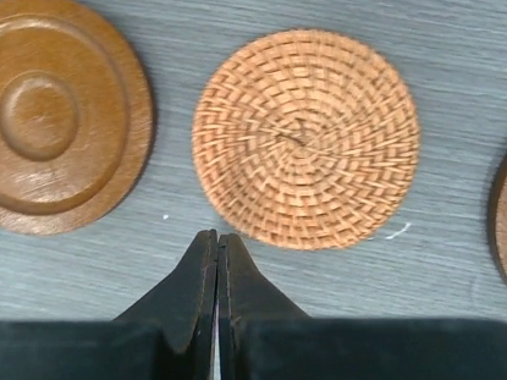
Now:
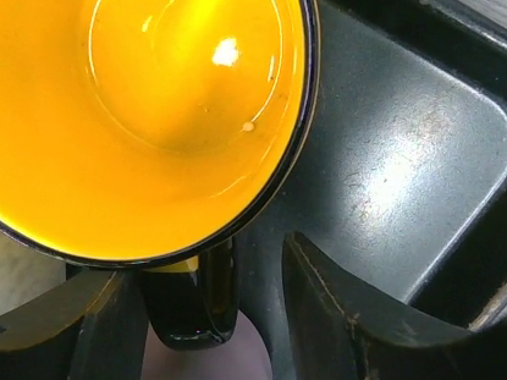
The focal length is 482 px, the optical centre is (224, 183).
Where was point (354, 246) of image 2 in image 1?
out of view
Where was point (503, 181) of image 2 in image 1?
out of view
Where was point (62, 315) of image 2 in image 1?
on the gripper
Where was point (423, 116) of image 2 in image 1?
out of view
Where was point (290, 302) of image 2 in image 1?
on the gripper
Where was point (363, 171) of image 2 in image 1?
out of view
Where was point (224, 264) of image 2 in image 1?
out of view
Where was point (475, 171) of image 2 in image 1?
out of view
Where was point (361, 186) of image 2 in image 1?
out of view
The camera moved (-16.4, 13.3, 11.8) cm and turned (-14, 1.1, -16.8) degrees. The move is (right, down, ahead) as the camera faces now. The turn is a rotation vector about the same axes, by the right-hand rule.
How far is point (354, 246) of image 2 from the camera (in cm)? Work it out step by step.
Same point in image 1: out of view, so can't triangulate
Depth ≈ 18.5 cm
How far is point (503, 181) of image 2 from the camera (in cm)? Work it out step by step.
Same point in image 1: out of view, so can't triangulate
Depth ≈ 16.8 cm
